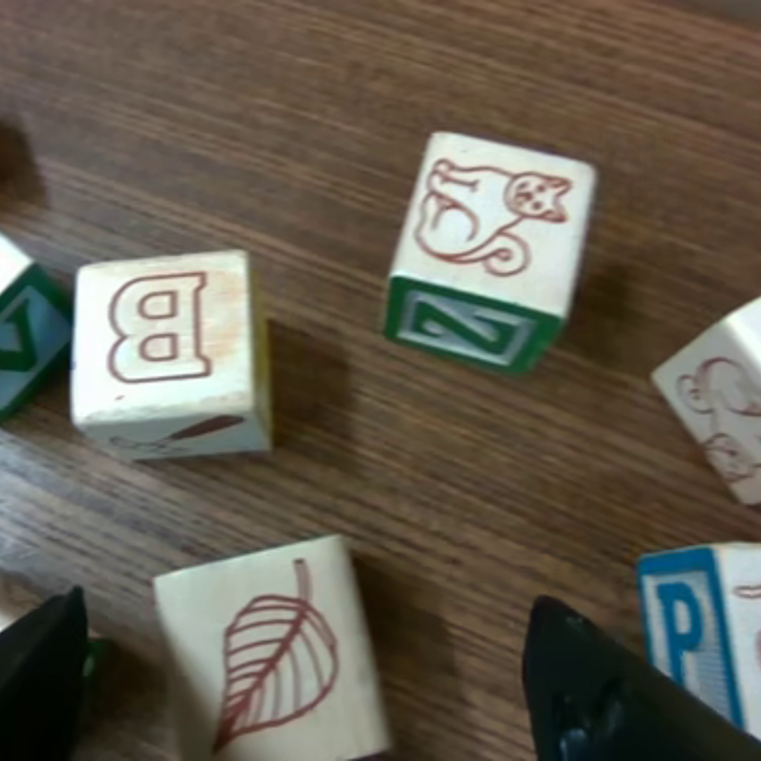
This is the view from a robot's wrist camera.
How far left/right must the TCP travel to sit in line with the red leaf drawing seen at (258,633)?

0.6cm left

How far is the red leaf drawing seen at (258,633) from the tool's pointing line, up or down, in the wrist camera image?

0.2cm down

